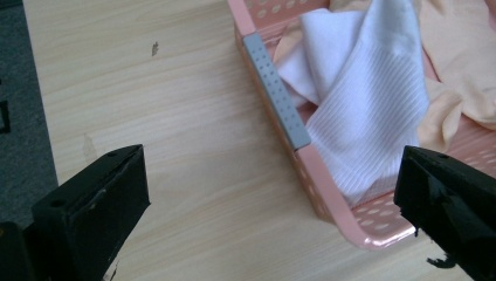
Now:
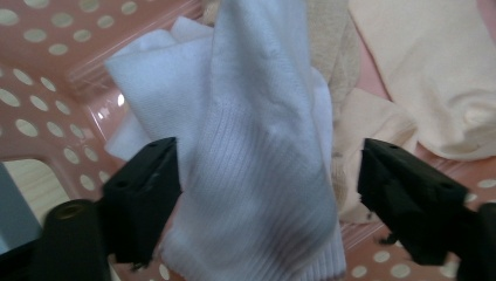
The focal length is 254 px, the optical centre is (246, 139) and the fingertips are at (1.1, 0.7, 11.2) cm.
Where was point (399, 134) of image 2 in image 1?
[450, 104]
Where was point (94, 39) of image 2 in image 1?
[279, 13]
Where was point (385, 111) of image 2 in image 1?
[439, 88]
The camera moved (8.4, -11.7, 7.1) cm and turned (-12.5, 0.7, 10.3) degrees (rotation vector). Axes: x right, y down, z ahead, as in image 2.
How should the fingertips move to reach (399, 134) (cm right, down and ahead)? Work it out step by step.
Same point in image 1: (450, 104)
Lens distortion: small
With the camera's turn undone = (450, 104) rotated by (12.5, -0.7, -10.3) degrees = (444, 7)
Parallax in y = 7 - 134 = -127 px
Pixels from centre = 7 - 139 = -132 px
Depth = (focal length * move down - pixels from centre * move ahead) / parallax = (254 * (-11.7) - (-132) * 7.1) / (-127) = (-2971.8 - (-937.2)) / (-127) = -2034.6 / (-127) = 16.0 cm
Right of the camera = (x - centre x) * depth / focal length = (399 - 246) * 16.0 / 254 = 9.6 cm
Down from the camera = (y - centre y) * depth / focal length = (134 - 139) * 16.0 / 254 = -0.3 cm
Offset = (right, down, depth) - fingertips = (9.6, -0.3, 16.0) - (1.1, 0.7, 11.2) = (8.5, -1.0, 4.8) cm
Would closing now pinch that exact spot? no
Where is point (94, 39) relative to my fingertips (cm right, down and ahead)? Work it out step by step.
Same point in image 1: (279, 13)
Lens distortion: small
With the camera's turn undone = (279, 13) rotated by (12.5, -0.7, -10.3) degrees = (249, -70)
Parallax in x = 249 - 94 = 155 px
Pixels from centre = 249 - 246 = 3 px
Depth = (focal length * move right - pixels from centre * move ahead) / parallax = (254 * 8.4 - 3 * 7.1) / 155 = (2133.6 - 21.3) / 155 = 2112.3 / 155 = 13.6 cm
Right of the camera: about -8.3 cm
Down from the camera: about -5.5 cm
Offset = (right, down, depth) - fingertips = (-8.3, -5.5, 13.6) - (1.1, 0.7, 11.2) = (-9.4, -6.2, 2.4) cm
Would closing now pinch that exact spot? no
